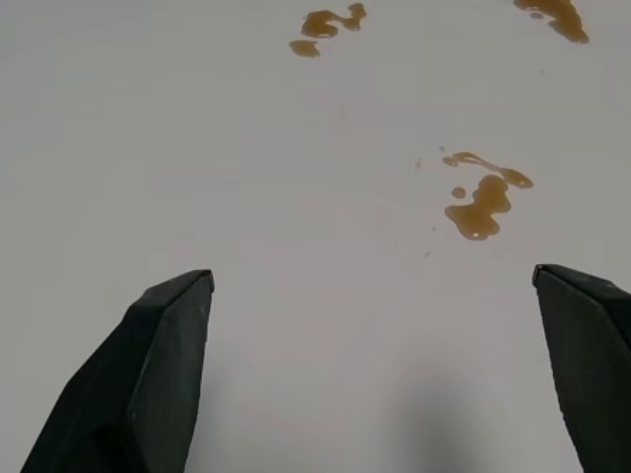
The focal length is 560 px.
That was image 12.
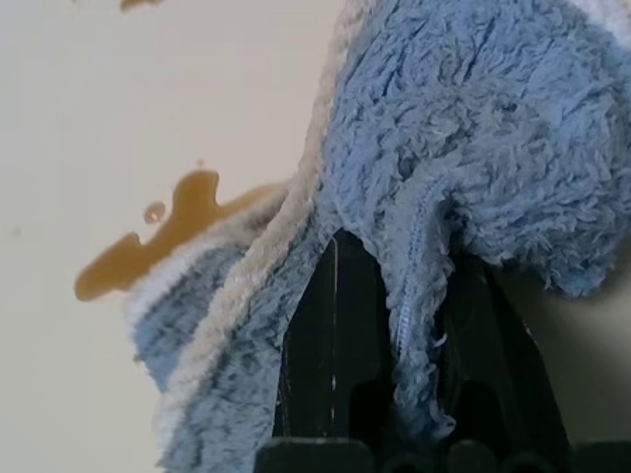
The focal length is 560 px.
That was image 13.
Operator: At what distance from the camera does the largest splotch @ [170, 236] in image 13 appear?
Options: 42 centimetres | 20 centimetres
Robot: 20 centimetres
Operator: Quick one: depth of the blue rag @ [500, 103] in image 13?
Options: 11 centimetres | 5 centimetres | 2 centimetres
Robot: 11 centimetres
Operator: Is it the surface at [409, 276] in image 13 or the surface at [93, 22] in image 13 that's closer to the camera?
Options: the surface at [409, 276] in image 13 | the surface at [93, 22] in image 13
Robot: the surface at [409, 276] in image 13
